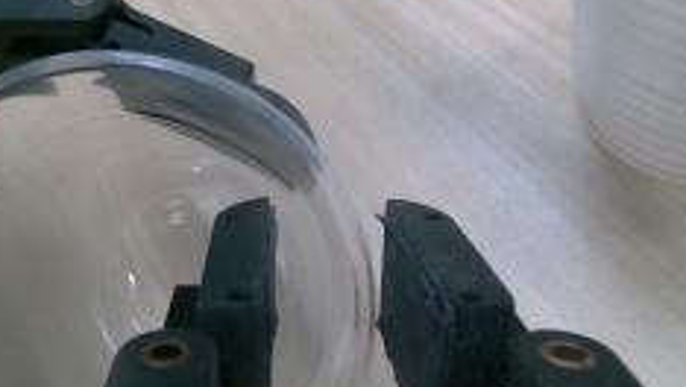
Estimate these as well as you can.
Point [241, 51] lies at roughly 23.7 cm from the camera.
The camera sees point [142, 350] at a depth of 6.7 cm.
Point [602, 71] lies at a distance from point [347, 98] of about 8.1 cm.
Point [347, 98] has a depth from the camera of 21.1 cm.
Relative to the camera, point [605, 130] sits at a depth of 17.0 cm.
Seen from the camera, point [602, 71] lies at a depth of 15.4 cm.
Taking depth into account, point [605, 130] and point [142, 350] are 14.0 cm apart.
